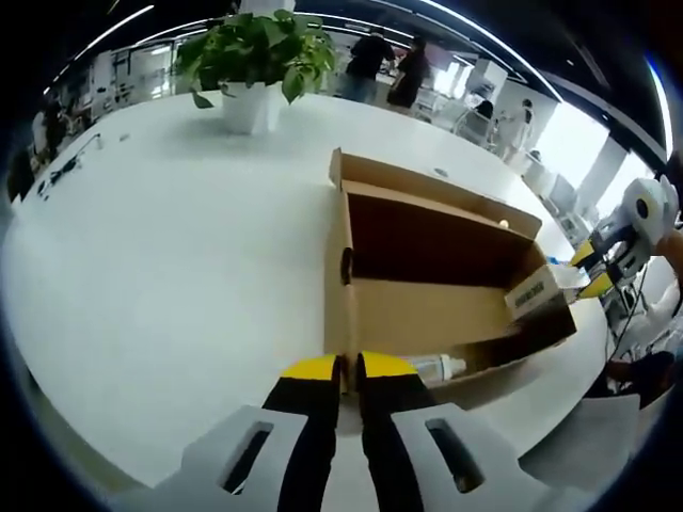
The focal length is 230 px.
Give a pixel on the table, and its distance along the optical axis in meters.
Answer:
[160, 267], 0.188 meters

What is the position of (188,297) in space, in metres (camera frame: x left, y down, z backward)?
(0.161, 0.043, -0.180)

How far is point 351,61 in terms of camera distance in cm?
185.1

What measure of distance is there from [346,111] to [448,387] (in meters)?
0.84

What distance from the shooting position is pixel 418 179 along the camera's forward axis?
1.129ft

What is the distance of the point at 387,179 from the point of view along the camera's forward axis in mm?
338

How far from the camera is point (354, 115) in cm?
67.8

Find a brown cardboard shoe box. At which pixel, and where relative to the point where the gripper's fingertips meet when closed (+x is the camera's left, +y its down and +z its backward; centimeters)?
(427,315), offset (-8.8, 1.7, -10.7)

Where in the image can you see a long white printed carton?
(534, 296)

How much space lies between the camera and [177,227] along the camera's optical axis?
226 mm

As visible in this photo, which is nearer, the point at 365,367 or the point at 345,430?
the point at 365,367

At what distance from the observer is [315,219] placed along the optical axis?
0.956 ft

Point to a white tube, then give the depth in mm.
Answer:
(438, 368), 167 mm

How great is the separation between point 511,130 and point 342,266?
3898 millimetres

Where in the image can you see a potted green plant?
(256,53)

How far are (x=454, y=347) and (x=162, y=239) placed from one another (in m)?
0.37

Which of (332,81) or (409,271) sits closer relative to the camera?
(409,271)

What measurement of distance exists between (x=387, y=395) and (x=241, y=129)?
54.4cm

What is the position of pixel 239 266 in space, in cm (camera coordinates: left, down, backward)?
(11.7, 1.3, -22.0)

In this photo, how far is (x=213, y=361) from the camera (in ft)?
0.50

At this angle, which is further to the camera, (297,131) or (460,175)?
(460,175)

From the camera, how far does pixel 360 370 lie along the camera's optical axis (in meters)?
0.10
